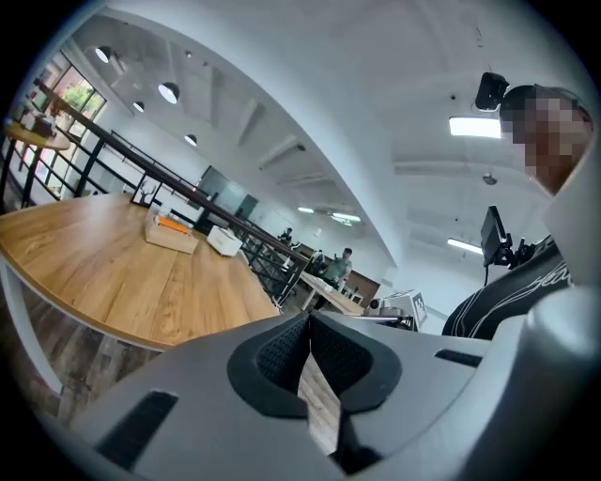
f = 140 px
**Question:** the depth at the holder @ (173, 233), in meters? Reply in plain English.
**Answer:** Somewhere near 0.50 m.

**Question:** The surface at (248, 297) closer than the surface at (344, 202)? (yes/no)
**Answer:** yes

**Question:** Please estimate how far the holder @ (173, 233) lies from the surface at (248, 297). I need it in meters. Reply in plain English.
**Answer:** Roughly 0.45 m in a straight line.

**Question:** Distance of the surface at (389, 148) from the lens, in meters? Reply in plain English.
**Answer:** It's roughly 2.21 m from the lens.

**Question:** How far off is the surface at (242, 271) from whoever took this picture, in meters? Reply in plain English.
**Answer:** Approximately 0.87 m.

